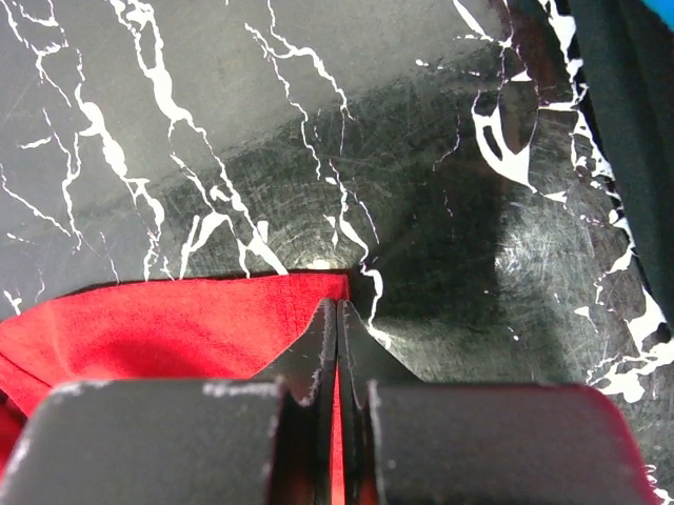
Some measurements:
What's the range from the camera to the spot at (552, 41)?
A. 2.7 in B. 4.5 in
B
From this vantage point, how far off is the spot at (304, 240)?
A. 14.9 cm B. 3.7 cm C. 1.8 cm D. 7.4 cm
A
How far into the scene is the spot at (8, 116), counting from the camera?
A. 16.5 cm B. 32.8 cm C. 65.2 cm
A
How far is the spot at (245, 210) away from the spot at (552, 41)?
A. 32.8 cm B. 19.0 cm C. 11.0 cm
C
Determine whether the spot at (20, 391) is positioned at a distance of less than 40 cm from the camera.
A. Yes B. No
A
